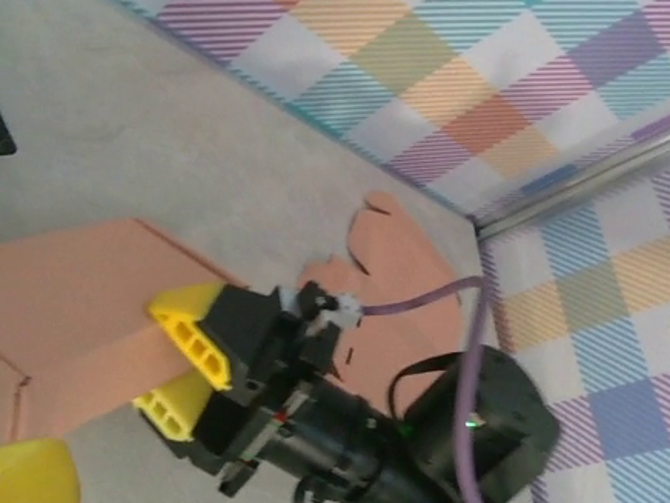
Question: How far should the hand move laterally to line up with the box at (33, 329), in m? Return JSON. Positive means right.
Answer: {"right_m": -0.157}

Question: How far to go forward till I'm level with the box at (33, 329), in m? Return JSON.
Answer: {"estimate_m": 0.163}

